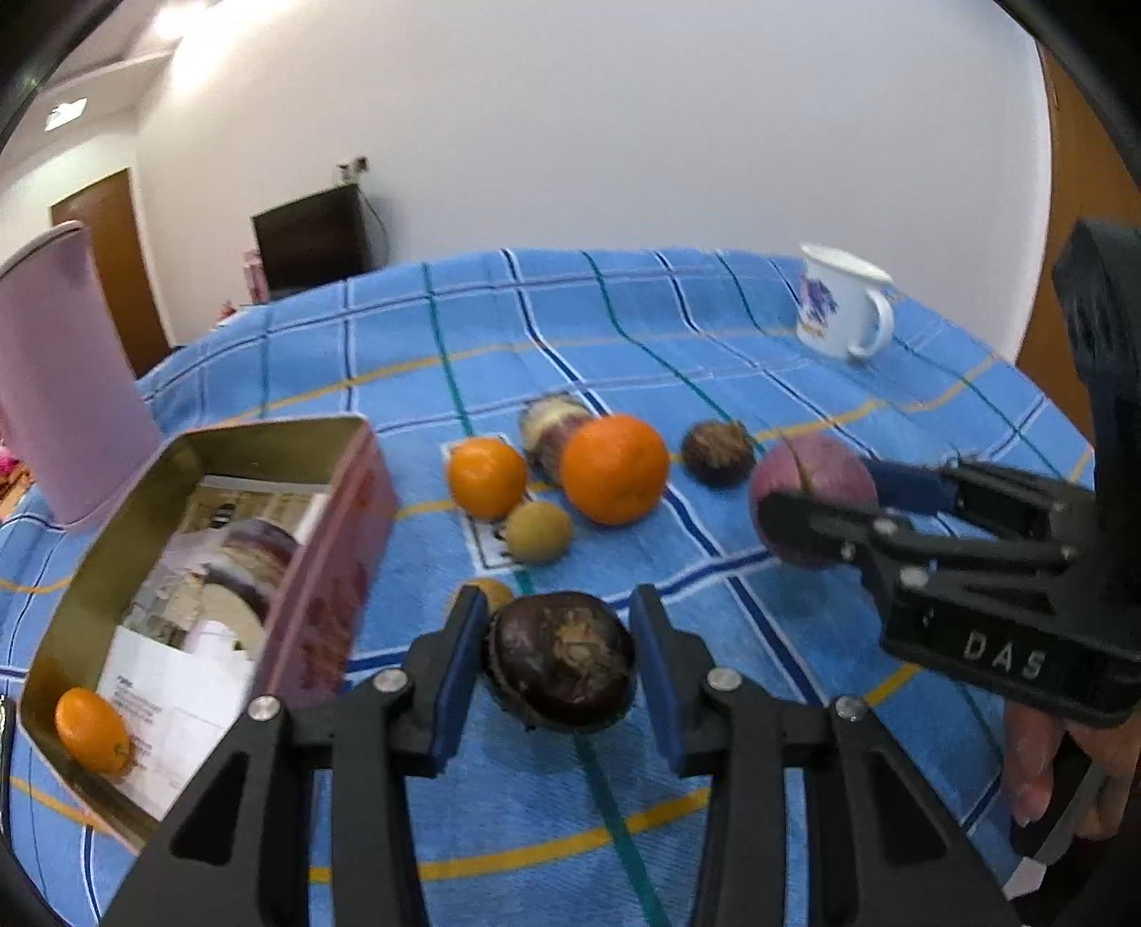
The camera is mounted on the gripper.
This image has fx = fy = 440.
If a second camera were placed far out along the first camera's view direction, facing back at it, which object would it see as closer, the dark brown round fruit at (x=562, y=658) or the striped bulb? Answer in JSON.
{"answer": "the striped bulb"}
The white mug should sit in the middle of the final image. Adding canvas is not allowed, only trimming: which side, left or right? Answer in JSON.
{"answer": "left"}
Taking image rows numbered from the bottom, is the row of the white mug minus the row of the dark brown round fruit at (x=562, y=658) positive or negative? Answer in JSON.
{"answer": "positive"}
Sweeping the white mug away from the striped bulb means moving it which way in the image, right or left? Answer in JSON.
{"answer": "right"}
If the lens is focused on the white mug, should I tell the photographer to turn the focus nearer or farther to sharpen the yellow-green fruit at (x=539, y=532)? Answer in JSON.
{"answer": "nearer"}
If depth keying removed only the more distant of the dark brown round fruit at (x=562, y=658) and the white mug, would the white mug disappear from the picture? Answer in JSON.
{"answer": "yes"}
